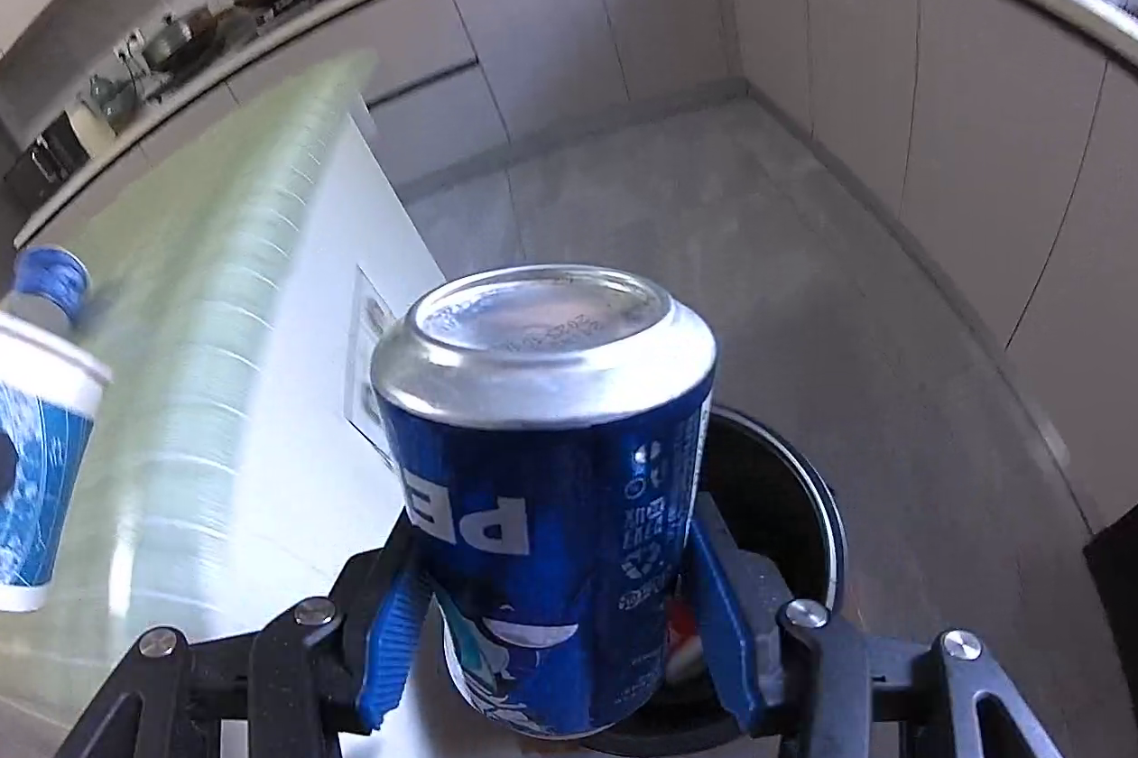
[request] For someone being photographed and looking back at this camera, is the round black trash bin @ (778,507) on their right or left?
[reply] left
[request] Should the camera pan right to bring the round black trash bin @ (778,507) to the centre of the shot?
[reply] yes
